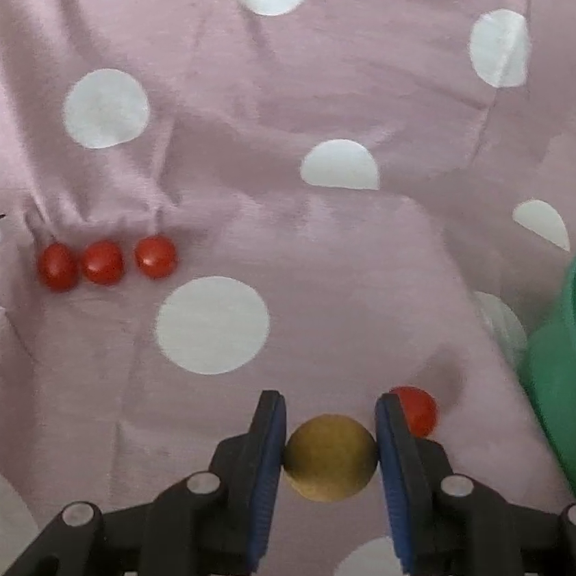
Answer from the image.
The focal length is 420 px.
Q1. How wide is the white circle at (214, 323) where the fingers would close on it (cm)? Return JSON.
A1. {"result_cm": 6.9}

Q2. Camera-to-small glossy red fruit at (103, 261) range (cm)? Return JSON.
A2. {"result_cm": 23.1}

